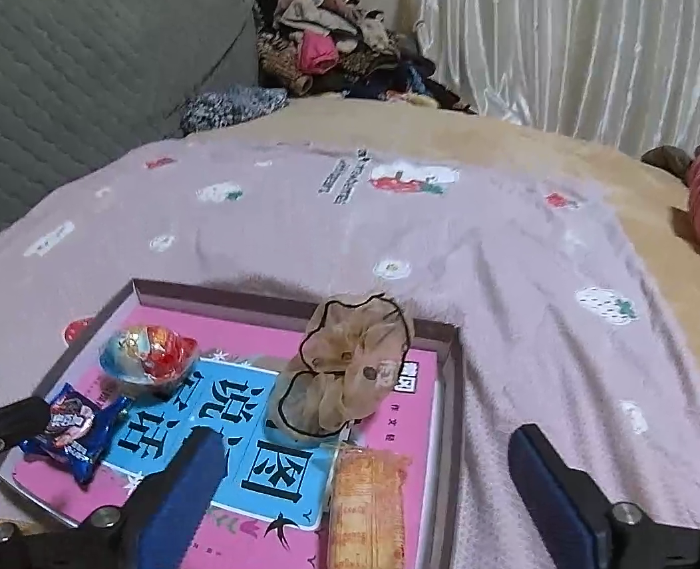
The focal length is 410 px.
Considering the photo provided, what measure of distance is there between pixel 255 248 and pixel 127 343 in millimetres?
205

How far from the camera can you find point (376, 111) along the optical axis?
123.8 centimetres

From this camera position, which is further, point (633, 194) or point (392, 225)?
point (633, 194)

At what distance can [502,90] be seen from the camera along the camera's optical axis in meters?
2.041

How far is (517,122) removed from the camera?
202.3 centimetres

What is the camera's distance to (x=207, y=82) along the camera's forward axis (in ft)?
3.849

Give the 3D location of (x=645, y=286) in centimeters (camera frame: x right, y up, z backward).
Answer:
(36.2, 0.5, -40.8)

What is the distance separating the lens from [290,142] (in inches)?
34.22

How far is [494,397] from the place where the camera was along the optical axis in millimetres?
281

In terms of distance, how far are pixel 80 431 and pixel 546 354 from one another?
367 mm

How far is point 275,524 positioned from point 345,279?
0.241 meters

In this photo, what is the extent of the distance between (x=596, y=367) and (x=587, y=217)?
0.366 meters

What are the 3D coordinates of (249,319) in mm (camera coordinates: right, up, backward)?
(-88, -30, -349)

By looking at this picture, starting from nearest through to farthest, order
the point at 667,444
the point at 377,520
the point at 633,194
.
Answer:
the point at 377,520
the point at 667,444
the point at 633,194

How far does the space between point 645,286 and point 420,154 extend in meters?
0.533

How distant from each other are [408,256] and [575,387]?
220mm

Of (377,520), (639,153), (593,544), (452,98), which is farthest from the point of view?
(639,153)

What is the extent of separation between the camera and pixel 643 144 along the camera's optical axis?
80.32 inches

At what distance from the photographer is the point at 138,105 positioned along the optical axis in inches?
35.64

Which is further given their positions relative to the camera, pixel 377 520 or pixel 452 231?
pixel 452 231

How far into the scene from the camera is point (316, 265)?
41.7 cm

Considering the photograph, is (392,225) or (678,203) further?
(678,203)

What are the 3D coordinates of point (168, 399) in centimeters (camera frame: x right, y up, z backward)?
(-13.8, -8.4, -27.9)
